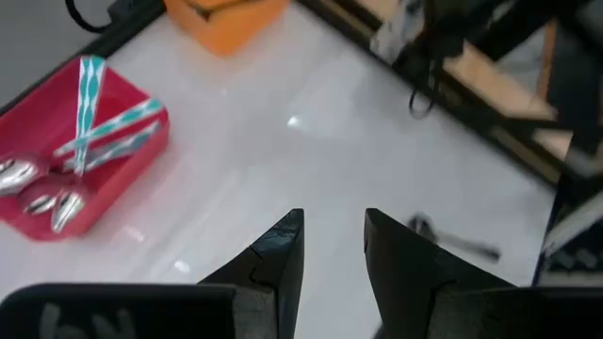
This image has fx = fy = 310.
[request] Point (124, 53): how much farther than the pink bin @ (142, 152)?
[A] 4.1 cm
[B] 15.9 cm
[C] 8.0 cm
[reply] [C] 8.0 cm
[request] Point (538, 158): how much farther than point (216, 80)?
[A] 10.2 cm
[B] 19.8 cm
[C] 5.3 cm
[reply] [A] 10.2 cm
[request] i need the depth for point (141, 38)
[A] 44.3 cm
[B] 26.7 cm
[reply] [A] 44.3 cm
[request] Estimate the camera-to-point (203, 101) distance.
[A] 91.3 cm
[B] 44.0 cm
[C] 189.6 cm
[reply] [B] 44.0 cm
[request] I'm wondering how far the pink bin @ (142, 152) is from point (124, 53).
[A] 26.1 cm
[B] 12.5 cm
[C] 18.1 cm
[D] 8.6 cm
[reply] [C] 18.1 cm
